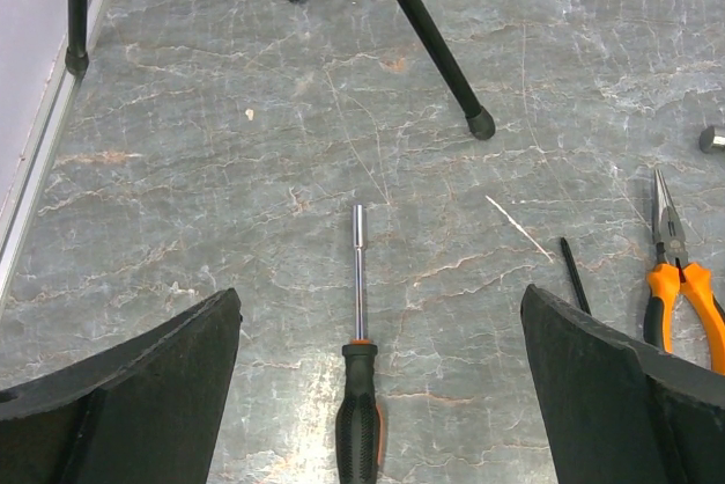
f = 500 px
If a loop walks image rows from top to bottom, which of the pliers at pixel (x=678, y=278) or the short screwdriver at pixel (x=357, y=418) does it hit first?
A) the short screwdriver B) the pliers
B
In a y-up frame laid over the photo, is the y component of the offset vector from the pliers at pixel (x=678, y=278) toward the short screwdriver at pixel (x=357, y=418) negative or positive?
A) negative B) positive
A
